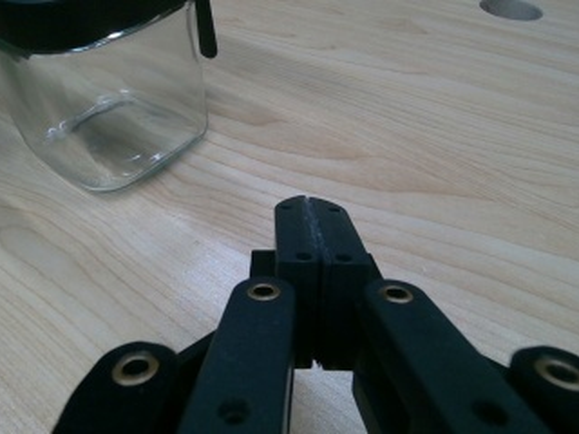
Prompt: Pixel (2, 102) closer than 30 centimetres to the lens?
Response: Yes.

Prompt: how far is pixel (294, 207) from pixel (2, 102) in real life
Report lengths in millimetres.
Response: 204 millimetres.

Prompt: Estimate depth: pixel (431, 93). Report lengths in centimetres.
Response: 23.8 centimetres.

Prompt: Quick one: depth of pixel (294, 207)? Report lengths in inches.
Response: 4.2 inches.

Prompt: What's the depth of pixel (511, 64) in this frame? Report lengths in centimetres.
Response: 26.8 centimetres.

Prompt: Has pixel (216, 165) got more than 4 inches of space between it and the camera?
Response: Yes.

